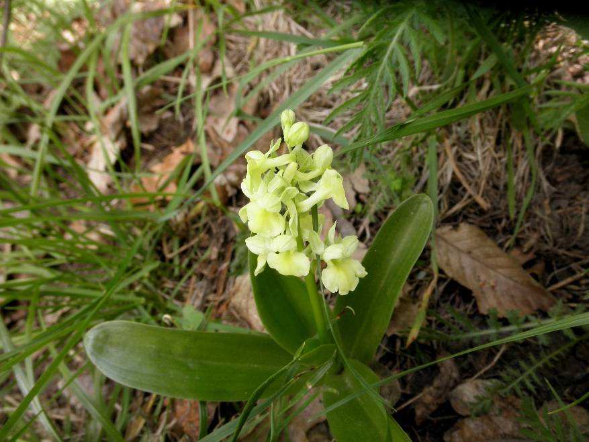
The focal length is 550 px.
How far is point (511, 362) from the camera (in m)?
0.226
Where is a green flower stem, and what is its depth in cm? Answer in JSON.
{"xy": [314, 295], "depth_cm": 19.5}
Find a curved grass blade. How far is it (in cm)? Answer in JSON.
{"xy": [435, 119], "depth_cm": 20.0}
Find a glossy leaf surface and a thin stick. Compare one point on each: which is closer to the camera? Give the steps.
Glossy leaf surface: pixel (185, 361), depth ≈ 21.2 cm
Thin stick: pixel (463, 179), depth ≈ 26.5 cm
Compare the depths: 21.2 < 26.5
Closer to the camera: glossy leaf surface
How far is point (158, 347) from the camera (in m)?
0.213
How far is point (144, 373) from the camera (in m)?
0.211
